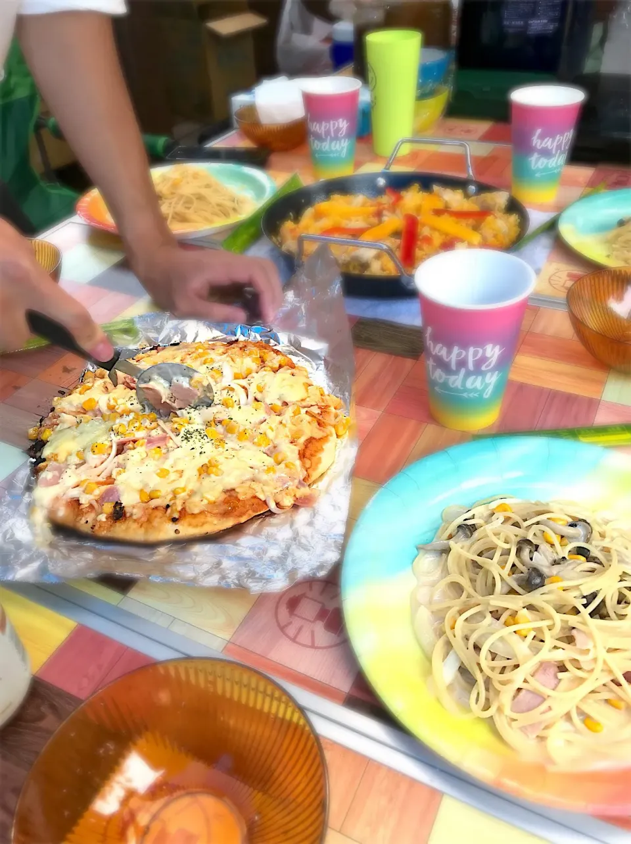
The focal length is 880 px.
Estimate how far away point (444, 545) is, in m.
0.582
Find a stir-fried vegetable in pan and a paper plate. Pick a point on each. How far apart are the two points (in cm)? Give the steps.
Stir-fried vegetable in pan: at (405, 225), depth ≈ 84.0 cm
Paper plate: at (219, 172), depth ≈ 101.4 cm
Difference across the image ≈ 22.0 cm
Depth difference = 101.4 - 84.0 = 17.4 cm
Straight-line distance = √(difference across the image² + depth difference²) = √(22.0² + 17.4²) = 28.0 cm
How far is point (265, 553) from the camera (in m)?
0.595
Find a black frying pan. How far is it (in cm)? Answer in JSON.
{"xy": [376, 188], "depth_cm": 91.7}
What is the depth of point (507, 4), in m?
1.044
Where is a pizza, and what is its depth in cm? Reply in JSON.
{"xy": [185, 446], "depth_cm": 66.0}
